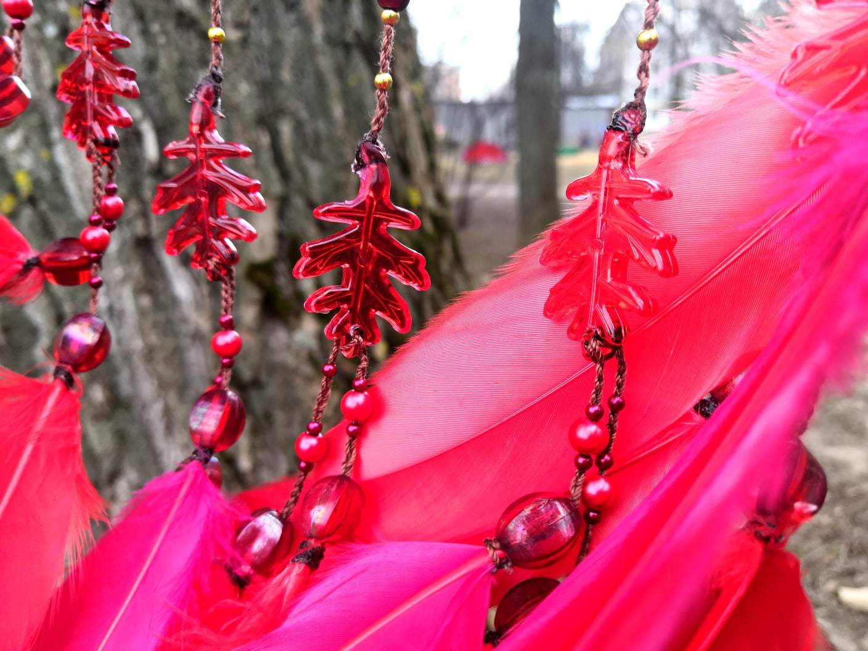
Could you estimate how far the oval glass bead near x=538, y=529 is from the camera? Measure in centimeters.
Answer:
roughly 15.5 centimeters
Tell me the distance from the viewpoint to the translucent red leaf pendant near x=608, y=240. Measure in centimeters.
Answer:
roughly 15.6 centimeters
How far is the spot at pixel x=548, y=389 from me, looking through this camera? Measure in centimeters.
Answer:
roughly 16.9 centimeters
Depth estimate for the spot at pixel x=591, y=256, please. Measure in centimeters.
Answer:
roughly 15.7 centimeters
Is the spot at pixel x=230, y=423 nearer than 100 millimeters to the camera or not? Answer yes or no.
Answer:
no
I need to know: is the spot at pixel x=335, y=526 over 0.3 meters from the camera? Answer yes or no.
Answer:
no
